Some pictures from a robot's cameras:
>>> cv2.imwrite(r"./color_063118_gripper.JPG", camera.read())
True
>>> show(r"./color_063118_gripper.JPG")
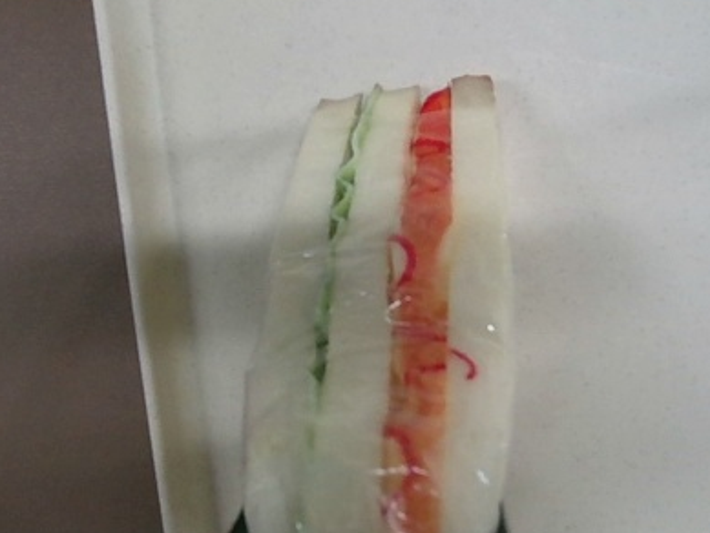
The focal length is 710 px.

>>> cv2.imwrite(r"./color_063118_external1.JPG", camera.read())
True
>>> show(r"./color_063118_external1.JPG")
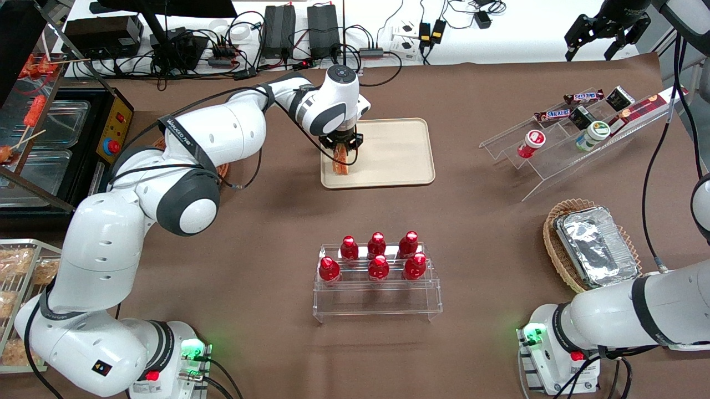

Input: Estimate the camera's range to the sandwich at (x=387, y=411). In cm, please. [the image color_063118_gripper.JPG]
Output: 12.2 centimeters
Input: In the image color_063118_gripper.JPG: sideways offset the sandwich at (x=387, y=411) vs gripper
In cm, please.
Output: right 0.4 centimeters
